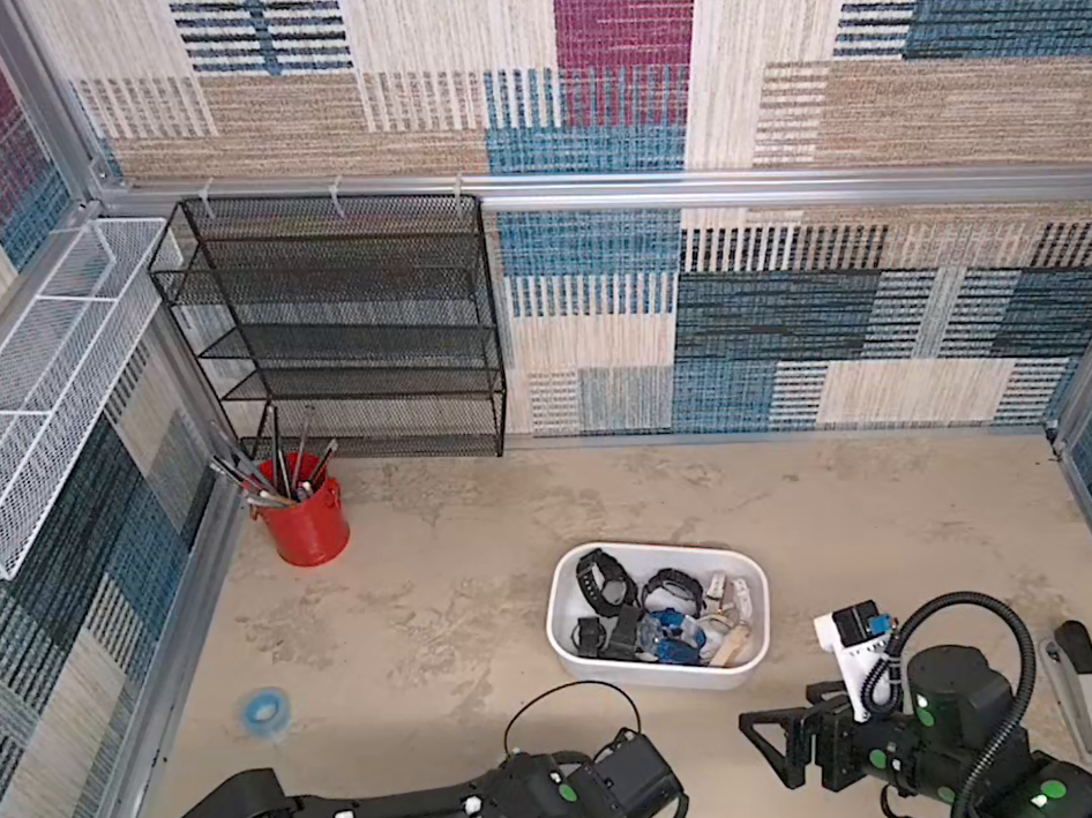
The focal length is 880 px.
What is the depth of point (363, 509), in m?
1.17
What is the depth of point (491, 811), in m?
0.57
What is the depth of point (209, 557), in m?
1.16
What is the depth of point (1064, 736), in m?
0.95
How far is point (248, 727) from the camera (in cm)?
95.3
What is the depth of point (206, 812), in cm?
47.2
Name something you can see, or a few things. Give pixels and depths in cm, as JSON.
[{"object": "pens in red cup", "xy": [284, 487], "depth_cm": 107.0}, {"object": "grey black stapler", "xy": [1071, 655], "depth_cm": 95.4}]
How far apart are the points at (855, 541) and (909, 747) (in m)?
0.47
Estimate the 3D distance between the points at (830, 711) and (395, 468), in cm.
72.8
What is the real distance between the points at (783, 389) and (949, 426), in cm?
26.0
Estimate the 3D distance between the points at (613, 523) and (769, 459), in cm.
25.0
